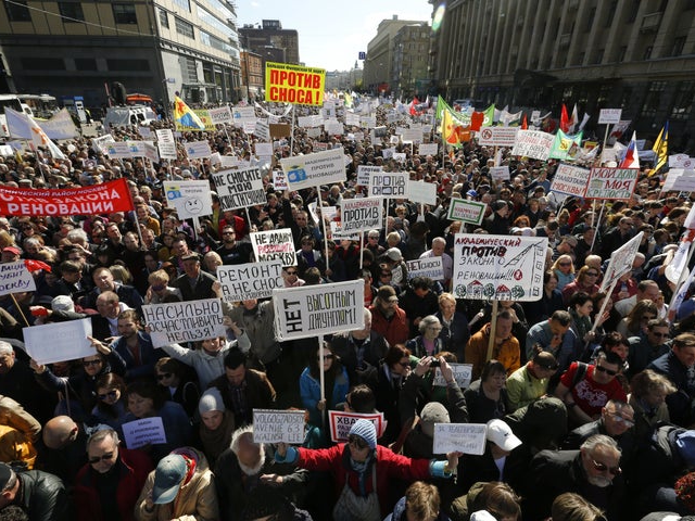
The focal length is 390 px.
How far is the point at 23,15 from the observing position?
43.1 m

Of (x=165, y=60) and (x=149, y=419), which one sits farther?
(x=165, y=60)

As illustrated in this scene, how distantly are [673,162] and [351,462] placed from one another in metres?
15.0

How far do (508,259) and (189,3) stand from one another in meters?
66.6

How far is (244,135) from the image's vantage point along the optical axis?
23.1 meters

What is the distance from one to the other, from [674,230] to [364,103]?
2437cm

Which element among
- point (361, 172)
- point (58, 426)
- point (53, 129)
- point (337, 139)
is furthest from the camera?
point (337, 139)

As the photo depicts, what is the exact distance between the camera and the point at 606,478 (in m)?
2.63

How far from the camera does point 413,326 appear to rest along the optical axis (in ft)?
18.5

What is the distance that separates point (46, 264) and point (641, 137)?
36385 mm

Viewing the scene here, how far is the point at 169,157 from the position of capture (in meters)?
11.9

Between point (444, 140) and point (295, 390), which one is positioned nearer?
point (295, 390)

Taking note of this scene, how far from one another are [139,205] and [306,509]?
24.1ft

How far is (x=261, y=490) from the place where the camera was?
265 centimetres

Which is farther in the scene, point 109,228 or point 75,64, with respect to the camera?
point 75,64

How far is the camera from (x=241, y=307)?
511 centimetres

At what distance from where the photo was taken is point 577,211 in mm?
9363

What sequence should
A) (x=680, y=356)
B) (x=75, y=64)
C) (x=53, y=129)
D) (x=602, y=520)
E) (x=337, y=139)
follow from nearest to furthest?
(x=602, y=520)
(x=680, y=356)
(x=53, y=129)
(x=337, y=139)
(x=75, y=64)

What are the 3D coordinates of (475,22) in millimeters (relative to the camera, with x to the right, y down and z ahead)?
(22289, -41554, 66924)

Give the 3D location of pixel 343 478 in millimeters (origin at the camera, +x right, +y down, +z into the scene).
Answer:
(-28, 1721, 3052)

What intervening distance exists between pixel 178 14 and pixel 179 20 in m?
0.69

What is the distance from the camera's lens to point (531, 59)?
47.7 meters

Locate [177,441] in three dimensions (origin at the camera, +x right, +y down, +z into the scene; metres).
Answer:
(-1.51, 1.61, 3.47)
